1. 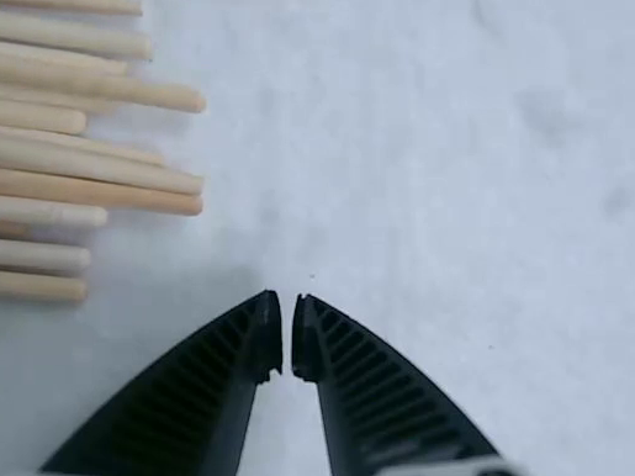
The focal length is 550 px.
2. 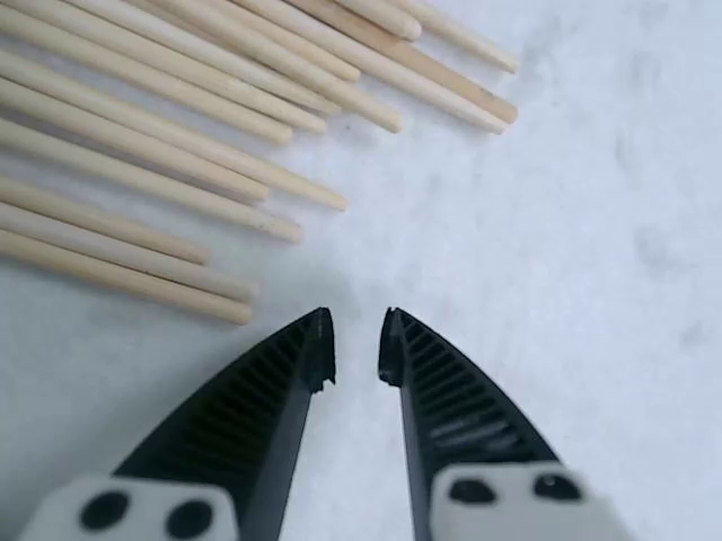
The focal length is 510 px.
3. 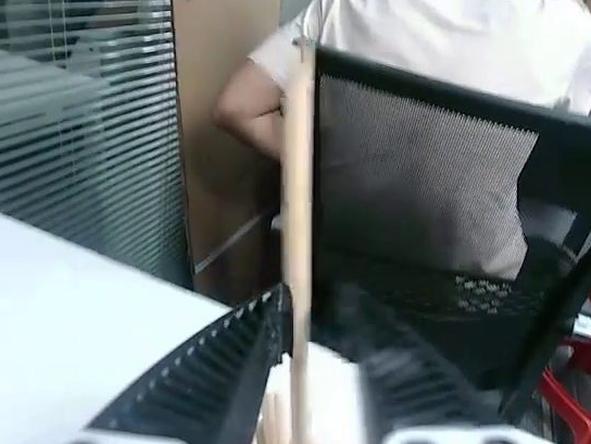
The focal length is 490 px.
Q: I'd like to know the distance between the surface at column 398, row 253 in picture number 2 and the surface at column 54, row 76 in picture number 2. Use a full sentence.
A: The distance of the surface at column 398, row 253 in picture number 2 from the surface at column 54, row 76 in picture number 2 is about 9.9 cm.
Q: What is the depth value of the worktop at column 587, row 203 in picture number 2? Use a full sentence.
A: The estimated depth of the worktop at column 587, row 203 in picture number 2 from the camera is 17.1 cm.
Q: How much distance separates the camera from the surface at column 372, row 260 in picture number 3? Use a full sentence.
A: From the lens, the surface at column 372, row 260 in picture number 3 is about 74.6 cm away.
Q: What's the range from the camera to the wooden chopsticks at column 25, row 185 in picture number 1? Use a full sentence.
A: The z-distance from the camera to the wooden chopsticks at column 25, row 185 in picture number 1 is 14.1 cm.
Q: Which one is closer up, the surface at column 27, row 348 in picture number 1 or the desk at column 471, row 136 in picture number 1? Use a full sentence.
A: In the depth comparison of the surface at column 27, row 348 in picture number 1 and the desk at column 471, row 136 in picture number 1, the closer one is the surface at column 27, row 348 in picture number 1.
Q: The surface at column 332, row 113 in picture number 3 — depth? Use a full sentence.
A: The estimated depth of the surface at column 332, row 113 in picture number 3 from the camera is 63.9 cm.
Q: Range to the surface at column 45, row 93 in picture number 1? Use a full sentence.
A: The distance between the camera and the surface at column 45, row 93 in picture number 1 comes out to 14.8 cm.
